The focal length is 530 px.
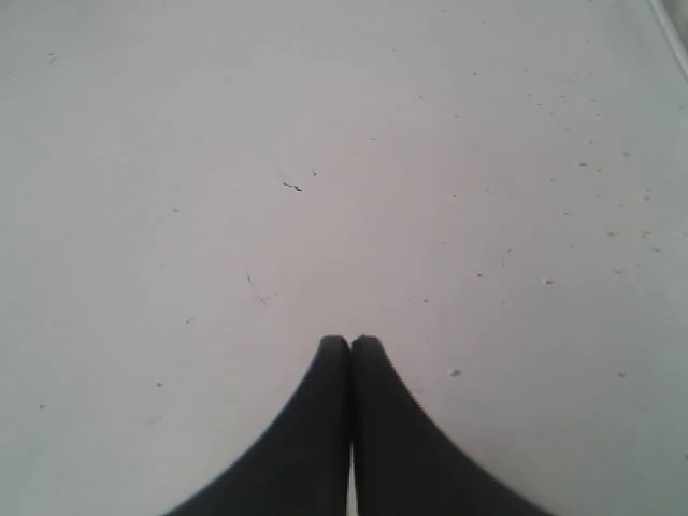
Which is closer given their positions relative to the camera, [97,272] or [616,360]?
[616,360]

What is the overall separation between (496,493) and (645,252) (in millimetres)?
253

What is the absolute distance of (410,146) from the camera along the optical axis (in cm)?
33.6

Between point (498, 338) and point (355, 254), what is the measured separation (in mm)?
83

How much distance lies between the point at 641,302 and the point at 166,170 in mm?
275

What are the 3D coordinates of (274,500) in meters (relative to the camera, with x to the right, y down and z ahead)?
(-0.008, 0.030, 0.061)

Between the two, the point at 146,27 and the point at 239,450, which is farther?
the point at 146,27

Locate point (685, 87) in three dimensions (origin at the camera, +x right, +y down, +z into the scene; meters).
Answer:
(0.234, -0.100, 0.364)

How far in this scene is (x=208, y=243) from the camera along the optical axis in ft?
0.96

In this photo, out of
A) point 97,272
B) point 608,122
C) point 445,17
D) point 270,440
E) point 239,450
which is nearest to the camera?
point 270,440

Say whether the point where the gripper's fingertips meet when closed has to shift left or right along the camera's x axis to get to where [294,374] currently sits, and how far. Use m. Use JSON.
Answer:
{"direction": "left", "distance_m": 0.023}

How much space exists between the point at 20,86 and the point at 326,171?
0.26 meters

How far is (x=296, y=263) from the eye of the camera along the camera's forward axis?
0.919 feet

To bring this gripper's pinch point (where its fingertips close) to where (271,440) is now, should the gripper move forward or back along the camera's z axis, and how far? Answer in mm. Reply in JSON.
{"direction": "back", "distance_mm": 43}

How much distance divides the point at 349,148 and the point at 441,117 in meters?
0.07

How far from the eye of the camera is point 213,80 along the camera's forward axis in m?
0.40

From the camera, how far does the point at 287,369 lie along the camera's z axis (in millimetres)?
243

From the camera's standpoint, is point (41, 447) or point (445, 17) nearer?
point (41, 447)

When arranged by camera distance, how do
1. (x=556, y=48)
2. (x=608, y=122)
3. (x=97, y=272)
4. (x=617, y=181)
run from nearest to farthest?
(x=97, y=272)
(x=617, y=181)
(x=608, y=122)
(x=556, y=48)

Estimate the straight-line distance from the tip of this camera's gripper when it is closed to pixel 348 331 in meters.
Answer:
0.13

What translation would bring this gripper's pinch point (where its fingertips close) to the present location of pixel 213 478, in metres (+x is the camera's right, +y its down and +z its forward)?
(-0.054, 0.067, 0.096)

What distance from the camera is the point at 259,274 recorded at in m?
0.28

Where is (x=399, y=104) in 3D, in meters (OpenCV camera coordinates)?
(0.040, -0.089, 0.365)

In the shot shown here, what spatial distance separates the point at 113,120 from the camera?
0.37 meters

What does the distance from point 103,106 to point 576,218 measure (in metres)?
0.32

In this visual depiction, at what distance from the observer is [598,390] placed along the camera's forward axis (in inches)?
9.02

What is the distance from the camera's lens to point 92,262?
0.29 m
